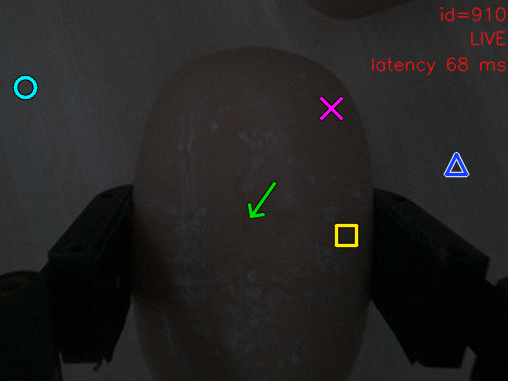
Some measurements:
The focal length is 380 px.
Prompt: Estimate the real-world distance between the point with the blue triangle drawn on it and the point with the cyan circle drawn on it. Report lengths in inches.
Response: approximately 6.9 inches

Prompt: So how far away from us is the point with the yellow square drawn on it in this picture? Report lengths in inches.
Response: approximately 3.1 inches

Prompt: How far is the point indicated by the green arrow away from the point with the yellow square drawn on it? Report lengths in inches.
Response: approximately 0.8 inches

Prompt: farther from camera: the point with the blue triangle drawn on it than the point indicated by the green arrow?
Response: yep

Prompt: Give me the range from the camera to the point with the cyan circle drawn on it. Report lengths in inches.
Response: approximately 5.8 inches

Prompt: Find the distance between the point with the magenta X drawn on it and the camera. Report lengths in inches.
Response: approximately 3.1 inches

